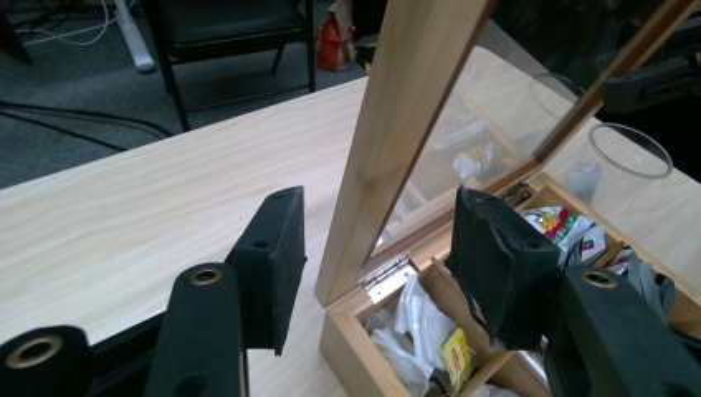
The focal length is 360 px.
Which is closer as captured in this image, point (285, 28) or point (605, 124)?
point (605, 124)

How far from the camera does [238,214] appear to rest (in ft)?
1.089

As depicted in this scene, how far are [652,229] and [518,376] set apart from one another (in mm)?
296

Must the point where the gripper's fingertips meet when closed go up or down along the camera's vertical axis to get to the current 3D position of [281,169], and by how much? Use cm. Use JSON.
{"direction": "up", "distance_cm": 3.8}

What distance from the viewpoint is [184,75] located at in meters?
1.461

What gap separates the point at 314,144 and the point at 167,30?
776mm

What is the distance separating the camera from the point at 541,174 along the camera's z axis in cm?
30.9

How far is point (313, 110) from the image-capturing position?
0.445 metres

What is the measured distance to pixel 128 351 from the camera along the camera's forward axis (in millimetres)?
62

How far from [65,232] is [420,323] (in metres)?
0.298

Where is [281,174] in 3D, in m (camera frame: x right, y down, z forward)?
(-0.071, -0.025, 0.370)

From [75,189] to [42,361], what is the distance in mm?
347

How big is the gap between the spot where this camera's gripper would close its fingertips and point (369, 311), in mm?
121

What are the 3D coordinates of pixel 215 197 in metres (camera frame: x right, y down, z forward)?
(-0.128, -0.001, 0.340)

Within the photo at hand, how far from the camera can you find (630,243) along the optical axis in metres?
0.270

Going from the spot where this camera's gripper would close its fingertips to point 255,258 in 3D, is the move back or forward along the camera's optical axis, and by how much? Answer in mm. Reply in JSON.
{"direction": "back", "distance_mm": 40}

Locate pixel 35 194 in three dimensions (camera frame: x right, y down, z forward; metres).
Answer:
(-0.282, -0.004, 0.319)

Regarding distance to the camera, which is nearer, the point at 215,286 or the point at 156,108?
the point at 215,286

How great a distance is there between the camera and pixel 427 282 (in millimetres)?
246

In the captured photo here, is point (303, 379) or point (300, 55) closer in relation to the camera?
point (303, 379)

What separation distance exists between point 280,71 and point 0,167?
99.7cm

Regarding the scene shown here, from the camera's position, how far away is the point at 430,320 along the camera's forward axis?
219 mm

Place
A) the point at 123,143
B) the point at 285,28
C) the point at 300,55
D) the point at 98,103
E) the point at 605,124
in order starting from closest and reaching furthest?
the point at 605,124 → the point at 285,28 → the point at 123,143 → the point at 98,103 → the point at 300,55

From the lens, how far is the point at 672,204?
41.3 centimetres

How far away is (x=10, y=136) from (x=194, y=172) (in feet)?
4.074

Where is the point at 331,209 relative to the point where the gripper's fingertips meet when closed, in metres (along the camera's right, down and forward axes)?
(-0.028, 0.003, 0.235)

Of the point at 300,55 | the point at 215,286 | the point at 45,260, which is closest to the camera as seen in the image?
the point at 215,286
